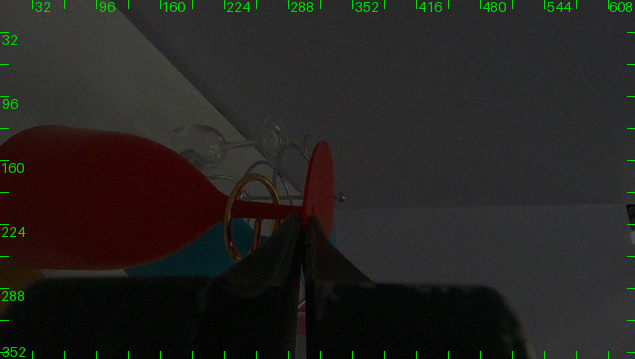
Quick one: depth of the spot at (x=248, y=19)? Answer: roughly 19.1 inches
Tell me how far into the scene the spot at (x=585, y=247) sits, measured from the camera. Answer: roughly 35.9 inches
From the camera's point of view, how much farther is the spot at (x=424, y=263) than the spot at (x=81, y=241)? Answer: roughly 35.3 inches
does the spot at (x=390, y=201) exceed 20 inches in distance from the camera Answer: yes
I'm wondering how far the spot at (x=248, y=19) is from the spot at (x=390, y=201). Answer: roughly 30.0 inches
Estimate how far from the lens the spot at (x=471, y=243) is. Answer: roughly 39.9 inches
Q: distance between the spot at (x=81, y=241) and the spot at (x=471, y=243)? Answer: roughly 42.0 inches
